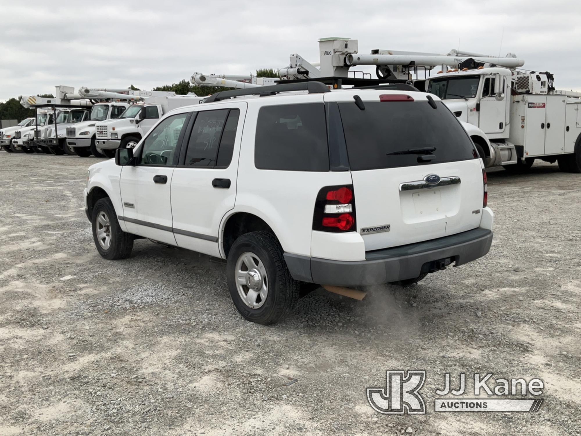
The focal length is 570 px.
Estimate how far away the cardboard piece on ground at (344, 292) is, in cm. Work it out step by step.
Edges: (322, 285), (365, 296)
Physical size ≈ 32.4 cm
Apparent size = √((365 − 322)² + (296 − 285)²) = 44 px
Distance = focal length × physical size ÷ apparent size = 570 × 32.4 ÷ 44 = 419.7 cm
